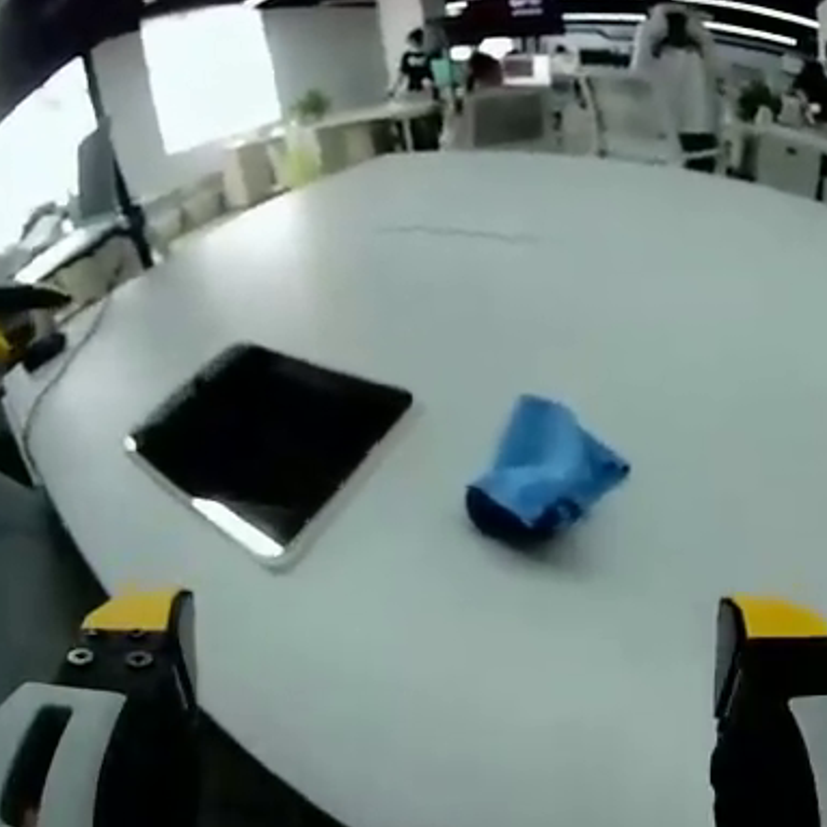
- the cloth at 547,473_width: 83 mm.
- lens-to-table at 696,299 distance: 408 mm.
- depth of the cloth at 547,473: 221 mm.
